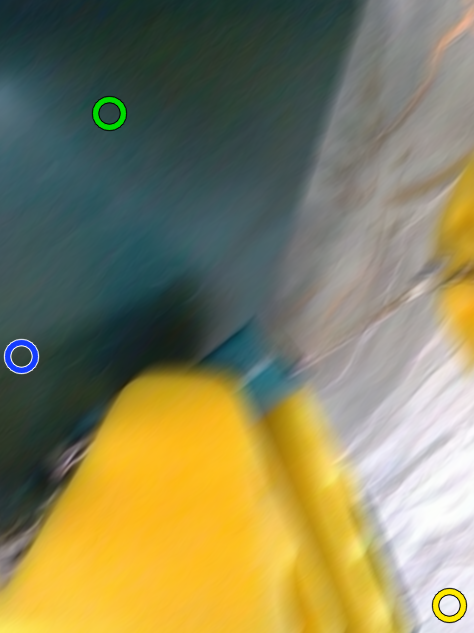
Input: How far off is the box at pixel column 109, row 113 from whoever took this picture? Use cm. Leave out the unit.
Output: 5.6
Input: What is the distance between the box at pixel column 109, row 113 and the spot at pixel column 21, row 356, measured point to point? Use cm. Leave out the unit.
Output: 3.0
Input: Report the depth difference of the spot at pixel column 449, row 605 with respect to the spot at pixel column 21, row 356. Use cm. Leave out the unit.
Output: 15.6
